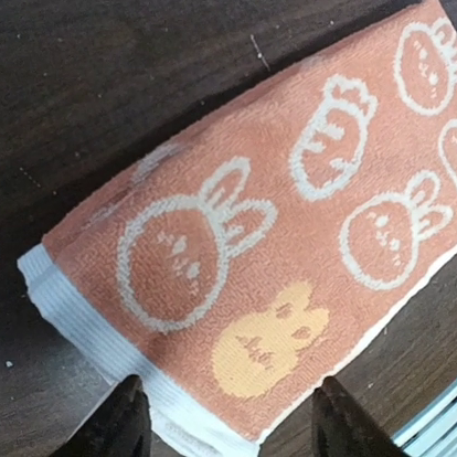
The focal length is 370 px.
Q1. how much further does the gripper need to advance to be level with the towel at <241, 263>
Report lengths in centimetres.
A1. Still 5.4 cm.

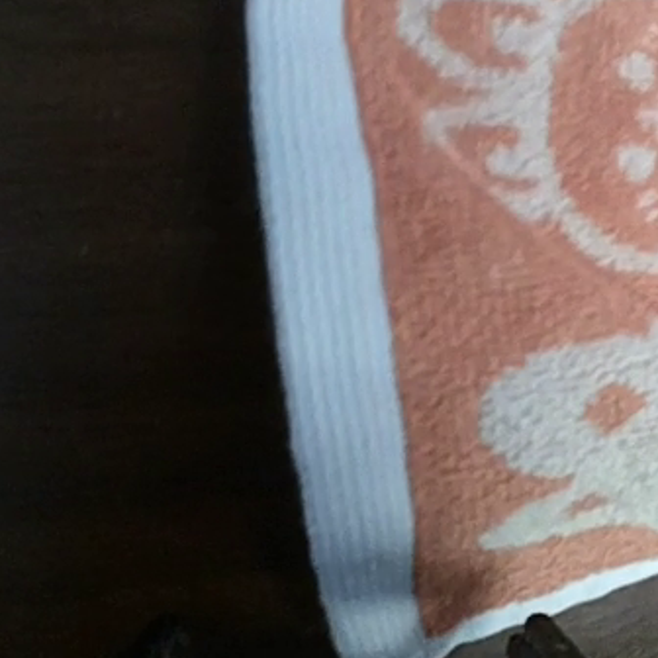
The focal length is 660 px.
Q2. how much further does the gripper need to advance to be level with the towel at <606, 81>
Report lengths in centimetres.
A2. Still 3.9 cm.

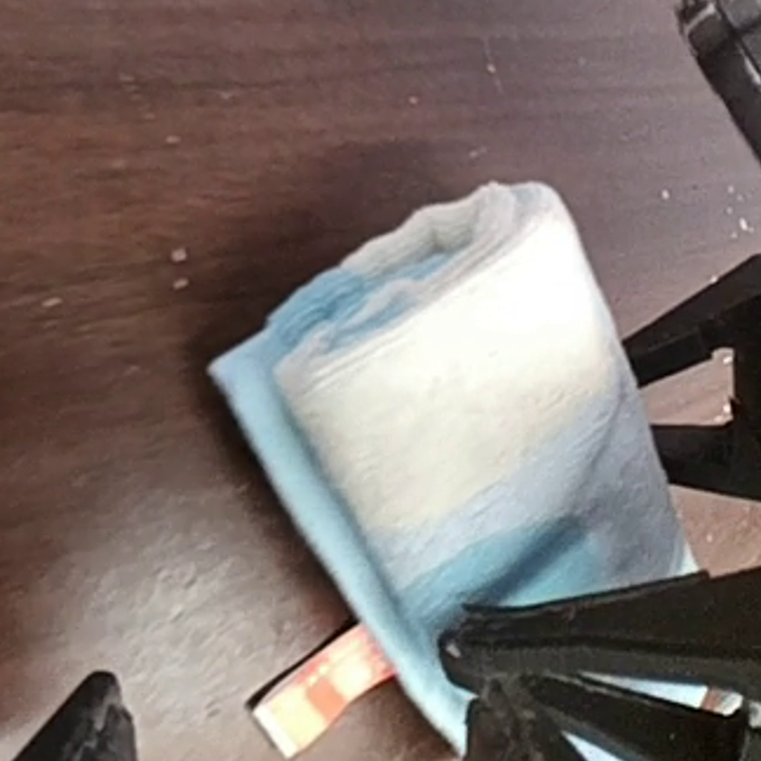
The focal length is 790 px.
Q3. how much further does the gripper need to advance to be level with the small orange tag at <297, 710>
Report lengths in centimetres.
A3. Still 4.7 cm.

